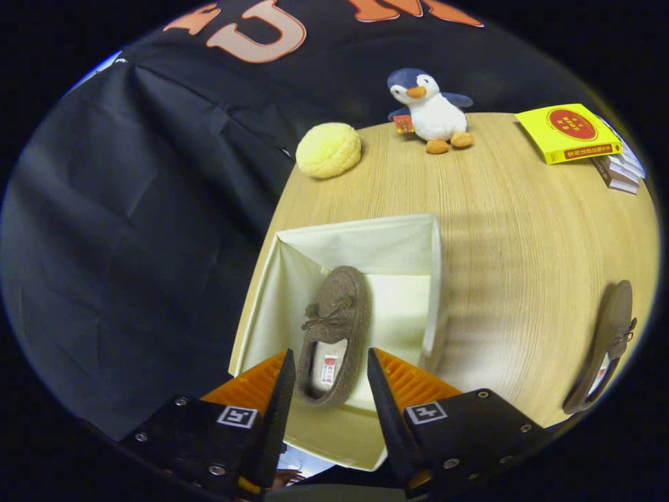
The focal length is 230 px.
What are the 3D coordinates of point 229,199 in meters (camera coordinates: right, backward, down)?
(-0.470, -0.932, -0.274)

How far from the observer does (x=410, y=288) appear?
32.8 centimetres

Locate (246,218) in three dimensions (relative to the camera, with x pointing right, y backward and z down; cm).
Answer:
(-41.0, -100.5, -17.7)

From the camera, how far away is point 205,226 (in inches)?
32.26

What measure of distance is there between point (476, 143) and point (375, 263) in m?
0.384

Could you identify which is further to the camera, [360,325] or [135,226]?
[135,226]

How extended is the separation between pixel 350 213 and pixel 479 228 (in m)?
0.263

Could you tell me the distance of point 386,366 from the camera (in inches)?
4.57

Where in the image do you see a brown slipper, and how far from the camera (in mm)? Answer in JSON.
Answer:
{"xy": [334, 327], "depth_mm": 298}

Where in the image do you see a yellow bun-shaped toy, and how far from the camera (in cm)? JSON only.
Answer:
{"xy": [329, 150], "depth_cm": 46.6}

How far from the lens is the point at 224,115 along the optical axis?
0.693 metres

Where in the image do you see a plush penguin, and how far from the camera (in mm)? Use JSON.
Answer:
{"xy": [431, 111], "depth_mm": 341}

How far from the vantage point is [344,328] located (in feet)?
0.951

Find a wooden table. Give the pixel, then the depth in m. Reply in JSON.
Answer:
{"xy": [522, 230], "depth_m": 0.269}

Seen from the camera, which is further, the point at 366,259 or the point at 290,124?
the point at 290,124

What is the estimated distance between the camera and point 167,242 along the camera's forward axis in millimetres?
668

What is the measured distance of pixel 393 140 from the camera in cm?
50.0

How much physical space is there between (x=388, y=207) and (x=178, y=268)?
0.748m

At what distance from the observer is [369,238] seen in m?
0.246

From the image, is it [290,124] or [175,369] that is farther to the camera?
[290,124]

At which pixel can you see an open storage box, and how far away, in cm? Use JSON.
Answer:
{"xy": [362, 240], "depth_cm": 25.6}

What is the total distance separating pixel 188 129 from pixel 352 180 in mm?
753
